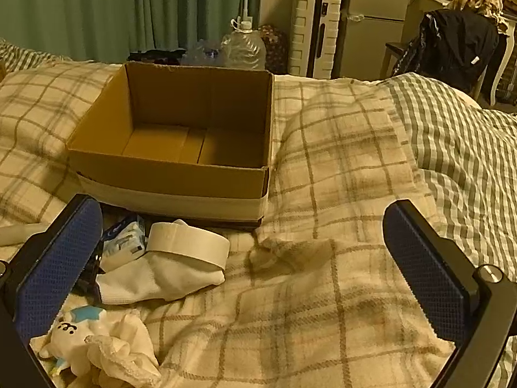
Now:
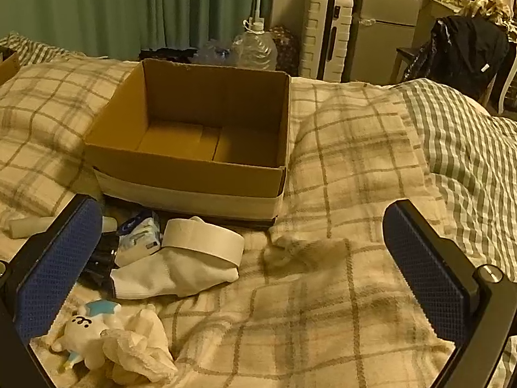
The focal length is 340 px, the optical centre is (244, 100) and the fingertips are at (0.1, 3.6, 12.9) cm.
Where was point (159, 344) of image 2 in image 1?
[143, 349]
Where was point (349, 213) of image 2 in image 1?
[336, 213]
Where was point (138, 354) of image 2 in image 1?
[120, 361]
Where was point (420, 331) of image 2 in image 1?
[408, 333]
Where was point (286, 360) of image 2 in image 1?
[271, 364]
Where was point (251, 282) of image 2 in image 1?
[237, 285]
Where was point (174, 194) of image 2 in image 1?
[158, 197]
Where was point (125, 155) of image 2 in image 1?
[110, 160]
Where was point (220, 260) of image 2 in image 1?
[204, 264]
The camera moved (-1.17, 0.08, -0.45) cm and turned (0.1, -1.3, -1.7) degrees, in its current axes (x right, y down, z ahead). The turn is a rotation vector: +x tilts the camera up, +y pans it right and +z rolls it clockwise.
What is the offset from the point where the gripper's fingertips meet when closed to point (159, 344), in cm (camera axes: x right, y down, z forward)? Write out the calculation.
In image 1: (143, 349)
Lens distortion: too large to triangulate
Depth ~ 20.0 cm
Right of the camera ~ -6.4 cm
Down from the camera ~ 18.2 cm
Offset = (right, down, depth) - fingertips = (-6.4, 18.2, 20.0) - (0.1, 3.6, 12.9) = (-6.5, 14.6, 7.1) cm
Between the fingers? no
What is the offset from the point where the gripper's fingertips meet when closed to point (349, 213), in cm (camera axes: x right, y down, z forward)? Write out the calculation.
In image 1: (336, 213)
Lens distortion: too large to triangulate
Depth ~ 35.1 cm
Right of the camera ~ 11.7 cm
Down from the camera ~ 12.6 cm
Offset = (right, down, depth) - fingertips = (11.7, 12.6, 35.1) - (0.1, 3.6, 12.9) = (11.6, 9.0, 22.2) cm
Between the fingers? no
